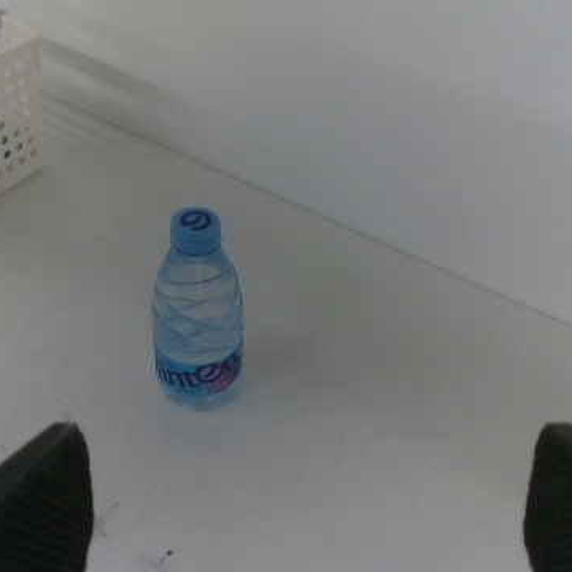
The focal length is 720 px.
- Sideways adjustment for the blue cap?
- Left: 0.053 m
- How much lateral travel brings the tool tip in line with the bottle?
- Left: 0.055 m
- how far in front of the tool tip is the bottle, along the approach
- Around 0.333 m
